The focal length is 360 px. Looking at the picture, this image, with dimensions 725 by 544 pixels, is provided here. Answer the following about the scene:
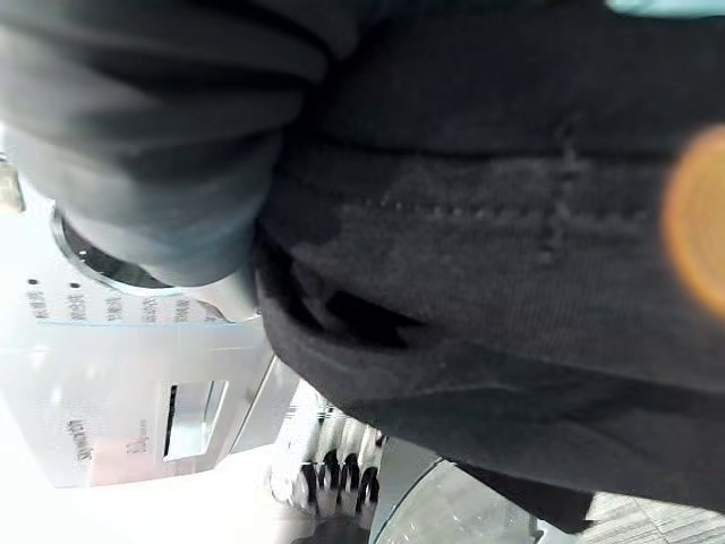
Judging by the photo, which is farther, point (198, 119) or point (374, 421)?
point (374, 421)

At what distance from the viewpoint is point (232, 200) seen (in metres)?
0.08

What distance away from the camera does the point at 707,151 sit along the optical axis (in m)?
0.06

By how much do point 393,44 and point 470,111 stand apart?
1.9cm

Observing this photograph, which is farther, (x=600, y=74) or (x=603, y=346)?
(x=603, y=346)

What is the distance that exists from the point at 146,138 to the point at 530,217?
0.223 feet

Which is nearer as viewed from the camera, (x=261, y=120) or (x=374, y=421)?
(x=261, y=120)

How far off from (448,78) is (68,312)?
226 millimetres

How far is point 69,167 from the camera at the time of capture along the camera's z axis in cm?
6.5

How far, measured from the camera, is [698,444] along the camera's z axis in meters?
0.08

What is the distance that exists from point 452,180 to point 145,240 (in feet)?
0.22

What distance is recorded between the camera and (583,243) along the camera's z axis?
0.212 ft

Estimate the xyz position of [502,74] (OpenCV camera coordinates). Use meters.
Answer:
(0.027, -0.037, 0.062)

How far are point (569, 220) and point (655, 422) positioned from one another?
0.06m

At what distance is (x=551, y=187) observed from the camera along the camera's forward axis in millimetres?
62

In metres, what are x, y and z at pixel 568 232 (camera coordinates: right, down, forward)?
(0.039, -0.010, 0.064)

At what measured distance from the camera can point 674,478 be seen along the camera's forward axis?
78 mm

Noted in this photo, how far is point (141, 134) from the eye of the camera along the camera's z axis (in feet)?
0.20

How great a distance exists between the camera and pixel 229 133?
6.4 cm

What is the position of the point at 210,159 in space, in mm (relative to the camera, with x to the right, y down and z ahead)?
(-26, -25, 67)

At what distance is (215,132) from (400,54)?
0.121 feet
